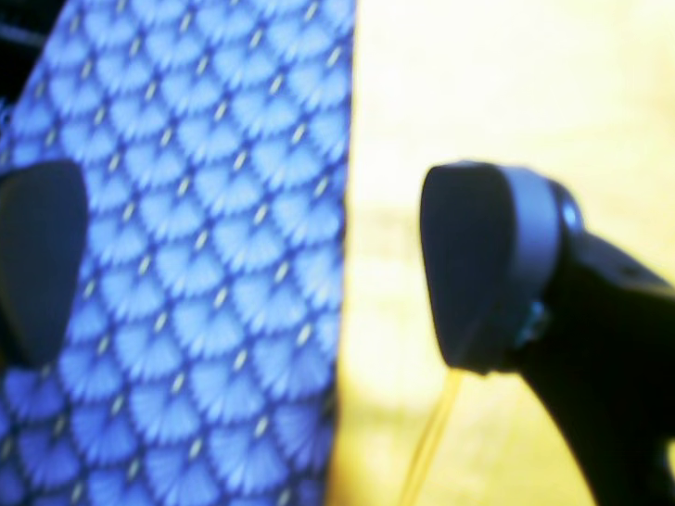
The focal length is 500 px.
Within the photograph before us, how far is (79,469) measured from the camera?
20.3cm

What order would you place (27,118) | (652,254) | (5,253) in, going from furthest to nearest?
(27,118) → (652,254) → (5,253)

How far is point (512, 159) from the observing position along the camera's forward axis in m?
0.21

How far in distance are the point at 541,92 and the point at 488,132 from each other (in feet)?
0.09

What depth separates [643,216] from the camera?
19.9cm

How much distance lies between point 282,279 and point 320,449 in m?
0.07

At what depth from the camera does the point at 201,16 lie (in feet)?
0.78

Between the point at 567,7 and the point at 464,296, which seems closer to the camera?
the point at 464,296

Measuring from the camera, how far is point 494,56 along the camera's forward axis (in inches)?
8.51

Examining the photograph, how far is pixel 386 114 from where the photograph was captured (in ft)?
0.71

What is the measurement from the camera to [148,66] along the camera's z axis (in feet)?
0.77

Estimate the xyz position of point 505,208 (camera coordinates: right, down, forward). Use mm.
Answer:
(23, -6, 75)

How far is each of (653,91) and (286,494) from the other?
0.21m

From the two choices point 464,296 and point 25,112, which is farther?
point 25,112

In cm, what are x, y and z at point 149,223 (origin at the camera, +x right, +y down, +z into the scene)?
(-8.6, -1.3, 21.9)

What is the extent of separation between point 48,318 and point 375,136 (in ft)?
0.53

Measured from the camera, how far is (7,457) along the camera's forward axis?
0.20 metres

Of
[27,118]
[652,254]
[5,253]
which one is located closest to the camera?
[5,253]

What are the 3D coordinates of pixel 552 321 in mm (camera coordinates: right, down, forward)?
(30, 10, 78)

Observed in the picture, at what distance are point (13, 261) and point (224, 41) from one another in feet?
0.64

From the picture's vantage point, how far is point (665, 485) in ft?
0.21

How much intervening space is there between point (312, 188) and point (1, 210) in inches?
6.06
